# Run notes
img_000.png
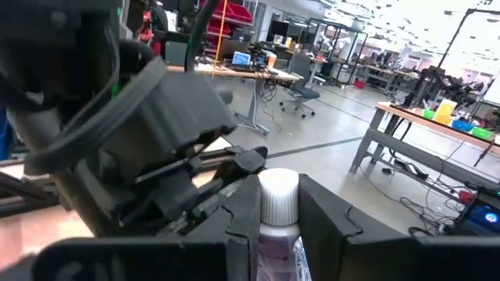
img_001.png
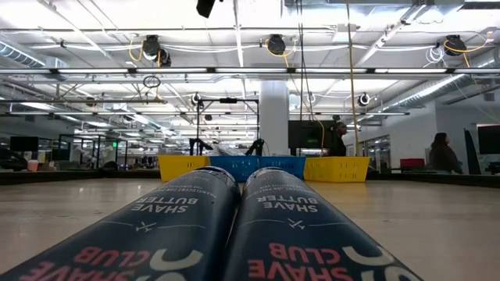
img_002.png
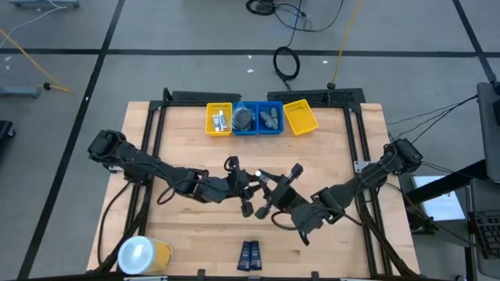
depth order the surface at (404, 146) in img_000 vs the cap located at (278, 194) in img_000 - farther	The surface at (404, 146) in img_000.
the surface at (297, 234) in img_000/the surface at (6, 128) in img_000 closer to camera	The surface at (297, 234) in img_000.
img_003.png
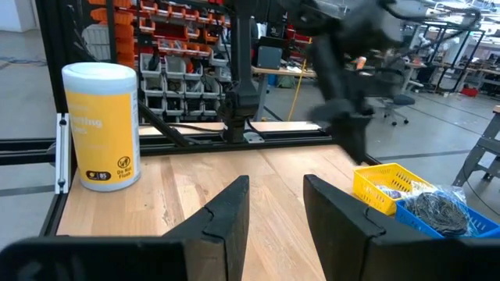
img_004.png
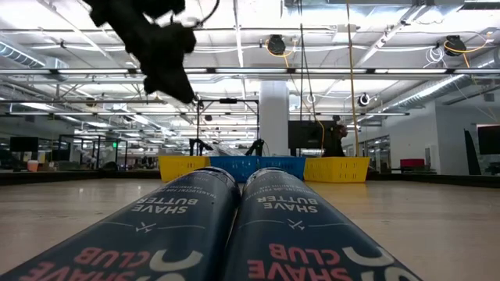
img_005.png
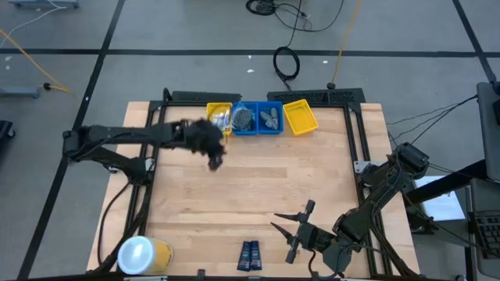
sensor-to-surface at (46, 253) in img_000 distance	0.03 m.
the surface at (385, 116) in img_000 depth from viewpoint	3.01 m.
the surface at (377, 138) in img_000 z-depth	2.68 m.
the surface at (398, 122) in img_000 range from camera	2.92 m.
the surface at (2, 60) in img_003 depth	3.49 m.
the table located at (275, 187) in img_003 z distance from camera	0.56 m.
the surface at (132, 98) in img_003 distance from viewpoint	0.42 m.
